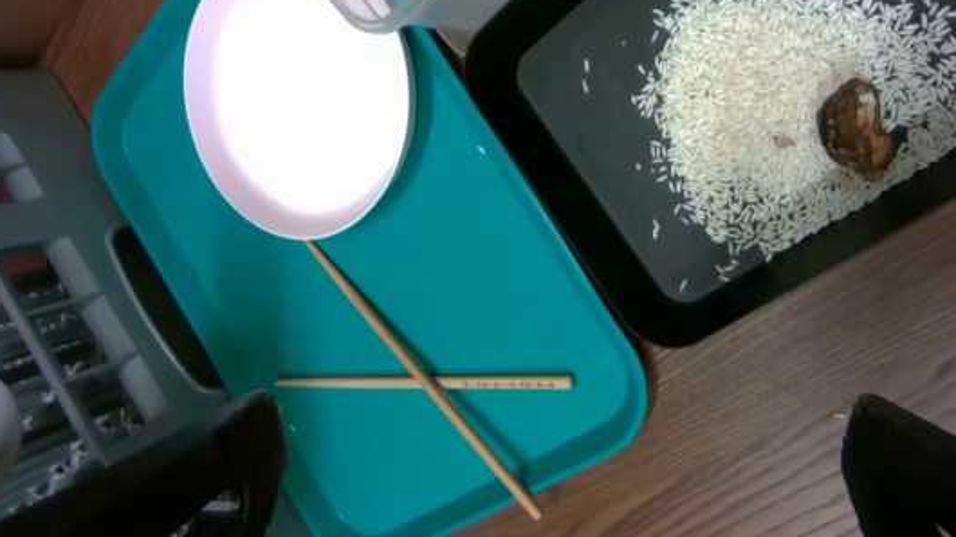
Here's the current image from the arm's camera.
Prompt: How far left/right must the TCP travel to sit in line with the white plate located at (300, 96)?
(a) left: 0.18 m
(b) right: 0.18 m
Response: a

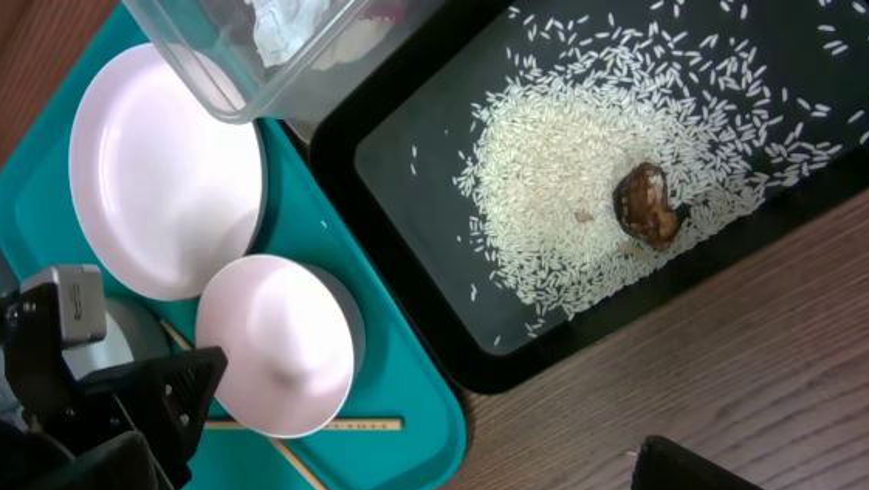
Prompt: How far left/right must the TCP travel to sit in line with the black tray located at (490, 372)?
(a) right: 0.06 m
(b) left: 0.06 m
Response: a

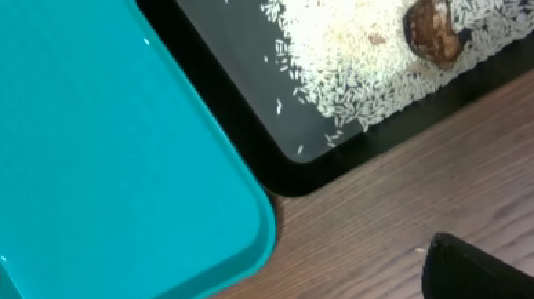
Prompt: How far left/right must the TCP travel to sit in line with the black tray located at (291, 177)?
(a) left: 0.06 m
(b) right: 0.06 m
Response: b

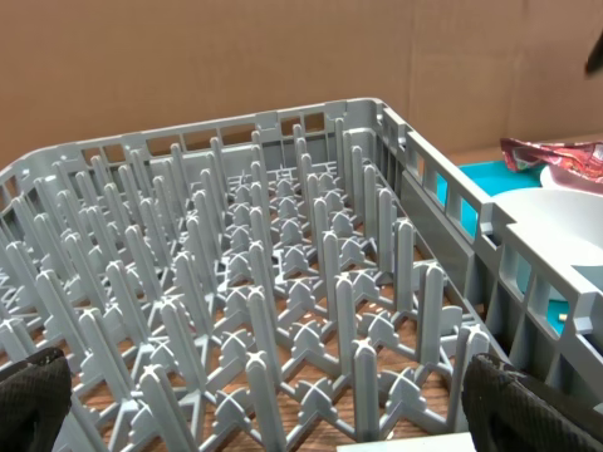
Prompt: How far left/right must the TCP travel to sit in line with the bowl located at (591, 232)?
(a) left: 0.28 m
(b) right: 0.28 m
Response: b

